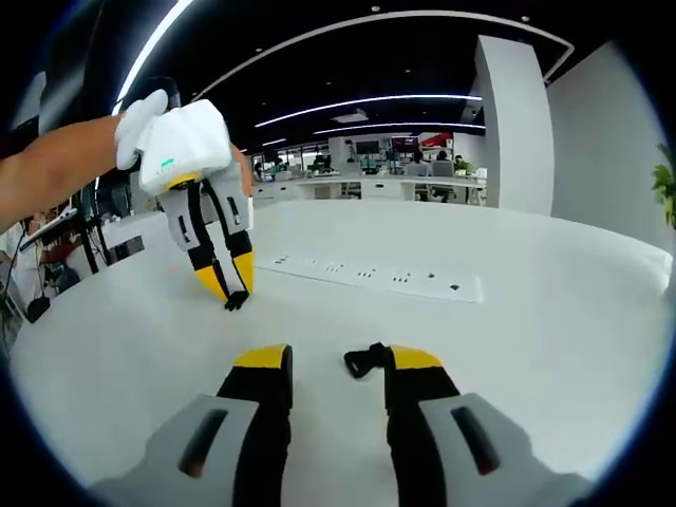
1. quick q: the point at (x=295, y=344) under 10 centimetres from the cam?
No.
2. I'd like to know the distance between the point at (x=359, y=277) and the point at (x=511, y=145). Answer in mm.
Around 2223 millimetres.
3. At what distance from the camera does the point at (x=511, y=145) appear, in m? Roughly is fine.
About 1.41 metres.
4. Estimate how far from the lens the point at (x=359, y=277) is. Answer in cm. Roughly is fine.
Maybe 27 centimetres.
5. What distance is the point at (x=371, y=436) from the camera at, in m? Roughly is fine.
About 0.09 metres from the camera.
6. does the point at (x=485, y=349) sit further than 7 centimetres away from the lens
Yes.
